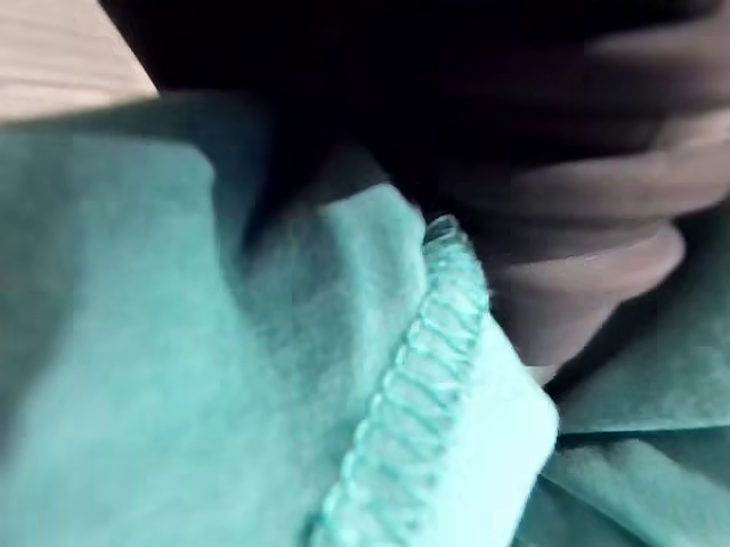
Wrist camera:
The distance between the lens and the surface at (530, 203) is 7cm.
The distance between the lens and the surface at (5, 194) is 4cm.
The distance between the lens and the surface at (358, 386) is 5cm.
